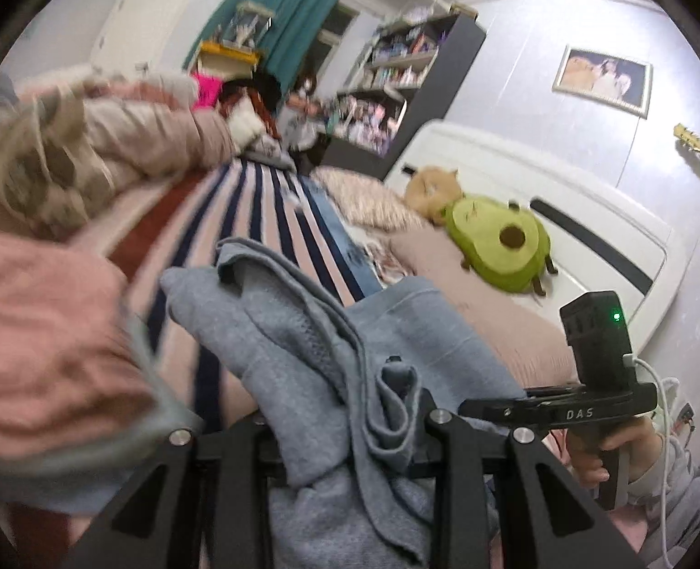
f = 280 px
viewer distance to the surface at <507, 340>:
478 mm
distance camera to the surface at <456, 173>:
1143 mm
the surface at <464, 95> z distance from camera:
1333 mm
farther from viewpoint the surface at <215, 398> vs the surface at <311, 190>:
the surface at <311, 190>
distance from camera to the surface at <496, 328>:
512 mm
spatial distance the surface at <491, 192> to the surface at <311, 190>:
757 mm
